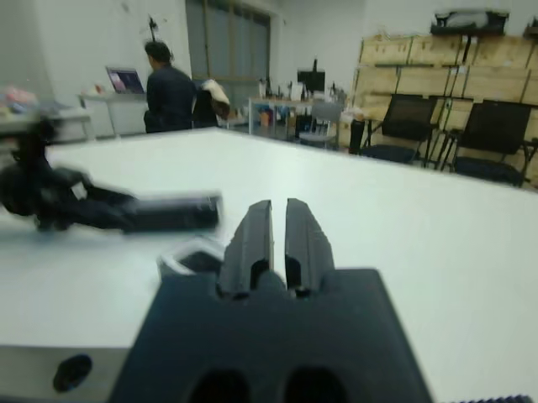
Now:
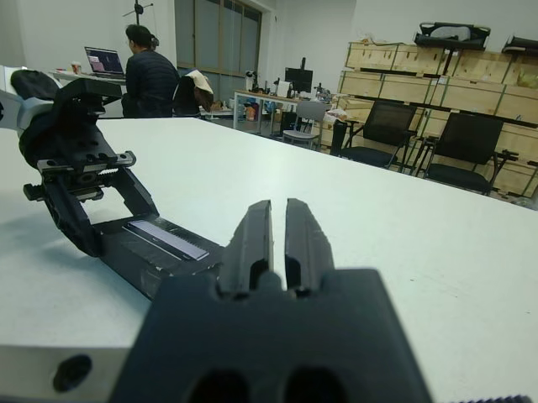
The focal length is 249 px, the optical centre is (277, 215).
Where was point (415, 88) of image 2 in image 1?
[434, 80]
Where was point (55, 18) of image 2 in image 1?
[74, 41]
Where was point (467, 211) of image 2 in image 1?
[512, 212]
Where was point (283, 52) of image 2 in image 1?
[294, 55]
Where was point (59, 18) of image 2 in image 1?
[78, 40]
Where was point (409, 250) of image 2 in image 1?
[461, 260]
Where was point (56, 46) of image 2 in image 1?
[78, 68]
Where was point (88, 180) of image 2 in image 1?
moved
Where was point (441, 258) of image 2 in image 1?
[495, 267]
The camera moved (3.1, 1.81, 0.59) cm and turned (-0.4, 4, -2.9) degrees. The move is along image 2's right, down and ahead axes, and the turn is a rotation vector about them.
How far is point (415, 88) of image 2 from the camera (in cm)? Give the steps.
In image 1: (434, 80)
Lens distortion: small
Without the rotation = (434, 80) rotated by (0.4, -4, 2.9) degrees = (418, 91)
Parallax in x = 418 - 415 = 3 px, too small to triangulate
Depth by eye ≈ 254.2 cm
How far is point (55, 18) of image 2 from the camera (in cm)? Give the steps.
In image 1: (74, 41)
Lens distortion: too large to triangulate
Depth by eye ≈ 262.8 cm
